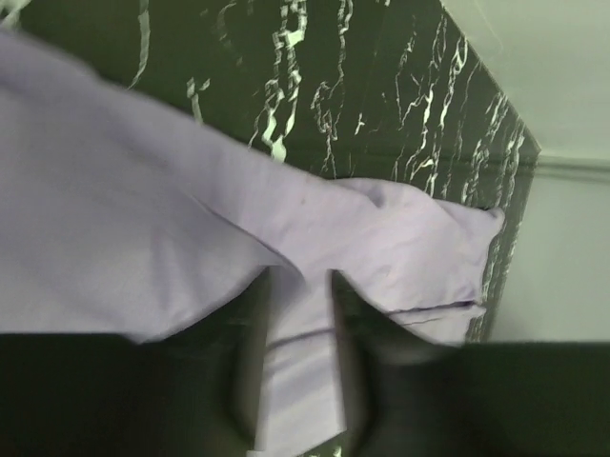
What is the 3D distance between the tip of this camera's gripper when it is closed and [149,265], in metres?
0.079

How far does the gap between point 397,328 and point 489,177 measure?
0.461 metres

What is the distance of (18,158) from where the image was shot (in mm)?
133

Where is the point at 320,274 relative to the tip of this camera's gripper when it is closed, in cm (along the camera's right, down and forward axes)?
(1.2, 1.1, 11.7)

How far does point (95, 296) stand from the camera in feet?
0.534

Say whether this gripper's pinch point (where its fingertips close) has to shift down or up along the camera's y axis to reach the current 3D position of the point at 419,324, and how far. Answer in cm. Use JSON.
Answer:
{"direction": "down", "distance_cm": 7.9}

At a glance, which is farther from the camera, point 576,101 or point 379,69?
point 576,101

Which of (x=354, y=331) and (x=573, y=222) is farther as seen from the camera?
(x=573, y=222)

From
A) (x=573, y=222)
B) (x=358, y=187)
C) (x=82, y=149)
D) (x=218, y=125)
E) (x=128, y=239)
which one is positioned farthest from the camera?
(x=573, y=222)

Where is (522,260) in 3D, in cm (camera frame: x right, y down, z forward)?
(40.4, 5.3, 68.8)

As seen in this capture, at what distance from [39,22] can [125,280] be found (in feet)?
0.347

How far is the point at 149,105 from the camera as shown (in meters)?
0.160

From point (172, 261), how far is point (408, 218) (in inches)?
8.71

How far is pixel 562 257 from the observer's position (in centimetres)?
65.8

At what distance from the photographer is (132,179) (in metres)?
0.163

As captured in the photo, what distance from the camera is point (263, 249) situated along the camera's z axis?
0.732 feet

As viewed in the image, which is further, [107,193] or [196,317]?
[196,317]

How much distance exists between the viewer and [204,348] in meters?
0.072

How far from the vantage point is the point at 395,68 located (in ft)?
0.946

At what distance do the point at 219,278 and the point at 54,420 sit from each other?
0.178 metres

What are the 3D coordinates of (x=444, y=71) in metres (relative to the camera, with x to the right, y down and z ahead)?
(0.129, -0.150, 0.344)

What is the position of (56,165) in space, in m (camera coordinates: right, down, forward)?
(-0.096, -0.026, 0.142)

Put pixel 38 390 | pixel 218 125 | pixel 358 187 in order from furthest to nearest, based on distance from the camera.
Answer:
pixel 358 187, pixel 218 125, pixel 38 390

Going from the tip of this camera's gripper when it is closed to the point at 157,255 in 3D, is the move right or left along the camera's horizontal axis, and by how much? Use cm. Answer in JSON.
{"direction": "left", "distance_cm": 7.0}

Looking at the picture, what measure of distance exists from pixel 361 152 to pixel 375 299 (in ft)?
0.427

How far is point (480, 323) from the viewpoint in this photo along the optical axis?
592 mm

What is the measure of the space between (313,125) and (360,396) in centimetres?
19.9
